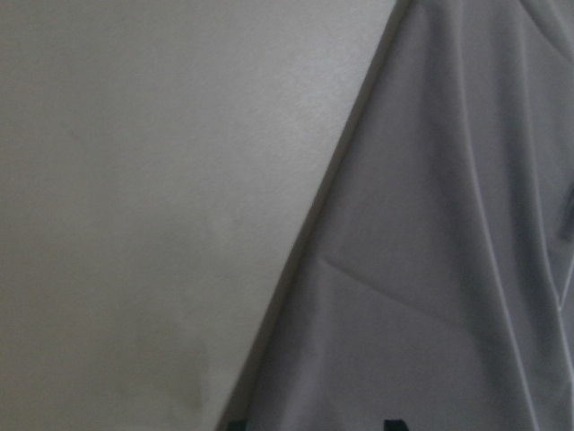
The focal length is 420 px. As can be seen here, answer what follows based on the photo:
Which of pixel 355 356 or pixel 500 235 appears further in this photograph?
pixel 500 235

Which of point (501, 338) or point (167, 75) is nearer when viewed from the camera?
point (167, 75)

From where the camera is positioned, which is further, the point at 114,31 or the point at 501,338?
the point at 501,338

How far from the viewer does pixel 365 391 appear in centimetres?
20.8

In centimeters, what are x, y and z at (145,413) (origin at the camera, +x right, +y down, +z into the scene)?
(-5.3, 7.3, 15.5)

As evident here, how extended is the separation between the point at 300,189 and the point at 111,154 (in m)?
0.085

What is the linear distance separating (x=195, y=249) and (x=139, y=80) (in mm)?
71

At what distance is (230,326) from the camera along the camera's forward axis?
0.176 meters

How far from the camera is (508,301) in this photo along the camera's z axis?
0.920 feet

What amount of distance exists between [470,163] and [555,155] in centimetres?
12.8

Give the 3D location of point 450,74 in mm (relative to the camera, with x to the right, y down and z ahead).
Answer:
(106, -93, 271)

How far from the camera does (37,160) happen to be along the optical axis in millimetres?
144

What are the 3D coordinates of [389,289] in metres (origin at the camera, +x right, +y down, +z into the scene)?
(0.055, 0.038, 0.224)

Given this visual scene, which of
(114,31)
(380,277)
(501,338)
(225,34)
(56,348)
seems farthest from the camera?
(501,338)

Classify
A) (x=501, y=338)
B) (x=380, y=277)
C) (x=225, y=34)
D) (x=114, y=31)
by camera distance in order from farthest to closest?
(x=501, y=338), (x=380, y=277), (x=225, y=34), (x=114, y=31)

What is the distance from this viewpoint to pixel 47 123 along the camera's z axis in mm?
147

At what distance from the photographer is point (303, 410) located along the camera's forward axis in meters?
0.189

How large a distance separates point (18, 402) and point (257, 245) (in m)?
0.102

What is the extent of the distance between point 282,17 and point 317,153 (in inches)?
2.72

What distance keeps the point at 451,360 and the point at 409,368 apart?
35 mm

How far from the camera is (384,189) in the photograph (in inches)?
9.02

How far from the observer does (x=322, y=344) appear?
0.198 m

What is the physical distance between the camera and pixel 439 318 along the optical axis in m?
0.242
